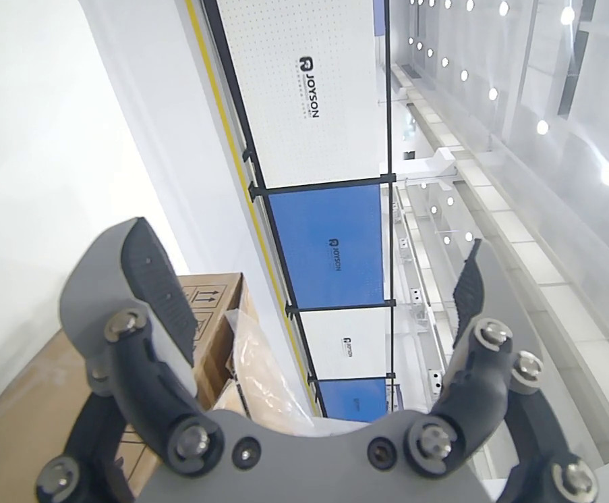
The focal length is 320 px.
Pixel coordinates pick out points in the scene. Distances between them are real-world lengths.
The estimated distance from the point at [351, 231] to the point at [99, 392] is 9.1 ft.
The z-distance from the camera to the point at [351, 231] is 9.2 ft.
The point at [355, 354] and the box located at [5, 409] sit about 13.0 ft from each other.
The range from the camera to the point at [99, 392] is 0.3 ft.
